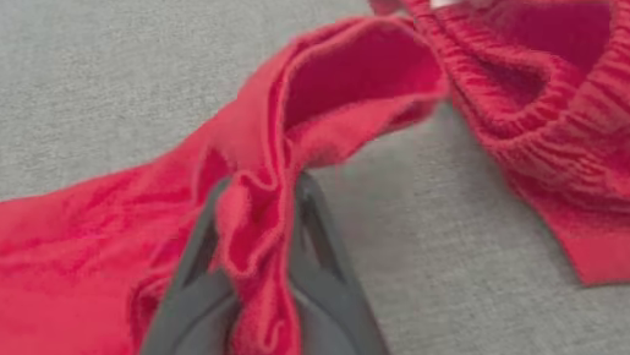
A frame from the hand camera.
How far back from the lens is point [612, 112]? Roughly is fine.
14 cm
Determine whether point [513, 216] or point [295, 9] is closer to the camera.
point [513, 216]
What's the spatial distance between point [617, 339] and point [601, 22]? Roughly is fine.
8 cm
